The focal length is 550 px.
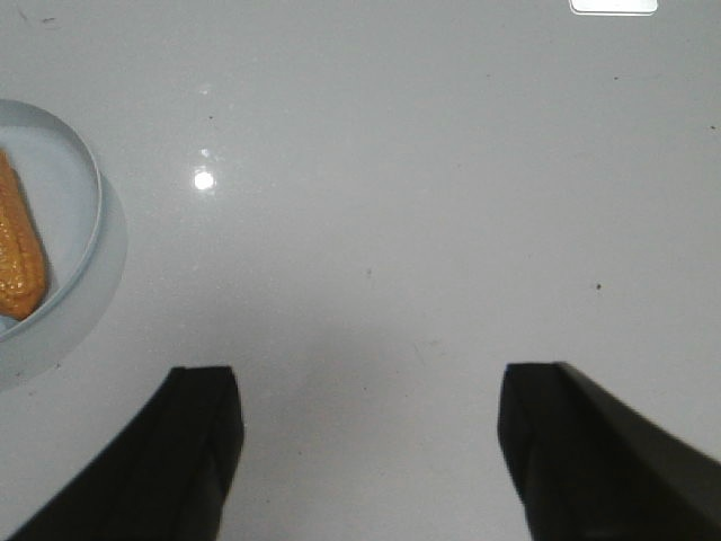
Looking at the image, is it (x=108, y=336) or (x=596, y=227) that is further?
(x=596, y=227)

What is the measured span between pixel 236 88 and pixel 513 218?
0.23m

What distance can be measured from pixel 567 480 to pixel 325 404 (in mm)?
265

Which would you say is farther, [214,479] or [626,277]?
[626,277]

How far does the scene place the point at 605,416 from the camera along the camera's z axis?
0.09 metres

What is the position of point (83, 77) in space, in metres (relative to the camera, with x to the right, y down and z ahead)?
(-0.205, -0.136, 0.421)

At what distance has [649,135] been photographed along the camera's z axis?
409 mm

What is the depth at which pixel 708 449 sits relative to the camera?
1.075 feet

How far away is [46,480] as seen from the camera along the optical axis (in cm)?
31.8

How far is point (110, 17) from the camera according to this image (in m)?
0.44

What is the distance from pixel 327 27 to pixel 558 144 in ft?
0.66

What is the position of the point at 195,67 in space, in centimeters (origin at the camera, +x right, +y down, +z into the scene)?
(-12.3, -14.5, 42.6)

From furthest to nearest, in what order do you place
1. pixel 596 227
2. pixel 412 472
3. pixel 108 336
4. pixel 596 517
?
1. pixel 596 227
2. pixel 108 336
3. pixel 412 472
4. pixel 596 517

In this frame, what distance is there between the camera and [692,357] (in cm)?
34.9

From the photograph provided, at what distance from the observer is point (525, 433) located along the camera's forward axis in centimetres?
9.5

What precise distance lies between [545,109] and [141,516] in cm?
41.0

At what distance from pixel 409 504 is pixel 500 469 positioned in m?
0.06

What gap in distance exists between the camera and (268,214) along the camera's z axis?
38.1 cm

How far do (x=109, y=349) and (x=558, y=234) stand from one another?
0.986ft

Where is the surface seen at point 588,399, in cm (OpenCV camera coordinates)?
(3.8, 2.4, 9.3)

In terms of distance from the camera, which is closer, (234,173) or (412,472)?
(412,472)

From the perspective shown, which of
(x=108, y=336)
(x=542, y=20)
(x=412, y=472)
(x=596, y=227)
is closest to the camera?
(x=412, y=472)

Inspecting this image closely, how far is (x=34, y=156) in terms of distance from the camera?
0.40m
